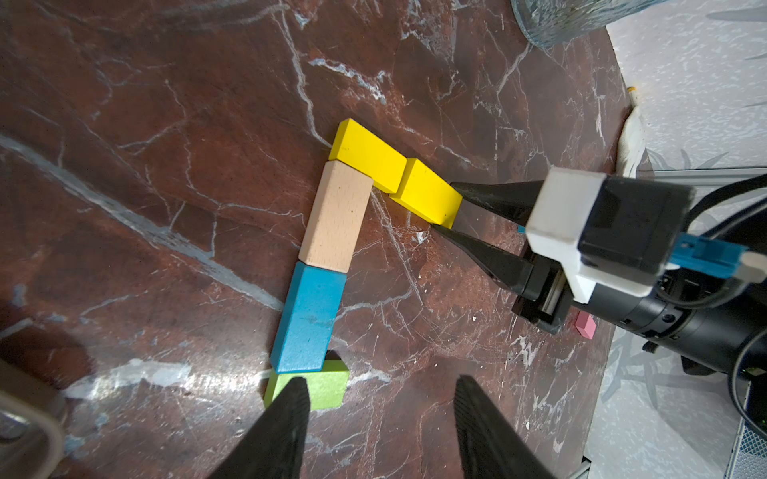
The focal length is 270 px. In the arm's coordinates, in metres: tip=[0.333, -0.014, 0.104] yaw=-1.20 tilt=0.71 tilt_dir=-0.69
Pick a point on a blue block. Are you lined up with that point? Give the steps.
Blue block: at (308, 319)
Where the gripper would land, going straight down: (302, 315)
Error right in the picture ≈ 0.004 m
Error up in the picture ≈ -0.004 m
Picture right, in the arm's axes = (cos(yaw), sin(yaw)) = (cos(-1.20), sin(-1.20)) = (0.362, -0.932)
Picture up, in the arm's axes = (-sin(yaw), cos(yaw)) = (0.932, 0.362)
Move = error right × picture right + error up × picture up = 0.004 × (0.362, -0.932) + (-0.004) × (0.932, 0.362) = (-0.002, -0.005) m
Target = tip + move = (0.333, -0.014) + (-0.002, -0.005) = (0.331, -0.019) m
Distance to move = √((-0.002)² + (-0.005)²) = 0.005 m
Lined up (within 0.02 m)? 0.005 < 0.02, so yes
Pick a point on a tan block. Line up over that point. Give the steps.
Tan block: at (336, 216)
Where the gripper would land, going straight down: (302, 315)
Error right in the picture ≈ 0.022 m
Error up in the picture ≈ 0.053 m
Picture right, in the arm's axes = (cos(yaw), sin(yaw)) = (cos(-1.20), sin(-1.20)) = (0.362, -0.932)
Picture up, in the arm's axes = (-sin(yaw), cos(yaw)) = (0.932, 0.362)
Move = error right × picture right + error up × picture up = 0.022 × (0.362, -0.932) + 0.053 × (0.932, 0.362) = (0.057, -0.001) m
Target = tip + move = (0.333, -0.014) + (0.057, -0.001) = (0.390, -0.015) m
Distance to move = √(0.057² + (-0.001)²) = 0.057 m
Already lined up (within 0.02 m)? 0.057 ≥ 0.02, so no
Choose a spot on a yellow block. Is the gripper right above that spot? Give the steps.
Yellow block: at (368, 156)
Where the gripper would land, going straight down: (302, 315)
Error right in the picture ≈ 0.046 m
Error up in the picture ≈ 0.087 m
Picture right, in the arm's axes = (cos(yaw), sin(yaw)) = (cos(-1.20), sin(-1.20)) = (0.362, -0.932)
Picture up, in the arm's axes = (-sin(yaw), cos(yaw)) = (0.932, 0.362)
Move = error right × picture right + error up × picture up = 0.046 × (0.362, -0.932) + 0.087 × (0.932, 0.362) = (0.098, -0.011) m
Target = tip + move = (0.333, -0.014) + (0.098, -0.011) = (0.431, -0.025) m
Distance to move = √(0.098² + (-0.011)²) = 0.099 m
Lined up (within 0.02 m)? 0.099 ≥ 0.02, so no
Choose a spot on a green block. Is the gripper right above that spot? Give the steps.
Green block: at (322, 383)
Where the gripper would land, going straight down: (302, 315)
Error right in the picture ≈ 0.012 m
Error up in the picture ≈ -0.047 m
Picture right, in the arm's axes = (cos(yaw), sin(yaw)) = (cos(-1.20), sin(-1.20)) = (0.362, -0.932)
Picture up, in the arm's axes = (-sin(yaw), cos(yaw)) = (0.932, 0.362)
Move = error right × picture right + error up × picture up = 0.012 × (0.362, -0.932) + (-0.047) × (0.932, 0.362) = (-0.039, -0.028) m
Target = tip + move = (0.333, -0.014) + (-0.039, -0.028) = (0.294, -0.042) m
Distance to move = √((-0.039)² + (-0.028)²) = 0.048 m
Lined up (within 0.02 m)? 0.048 ≥ 0.02, so no
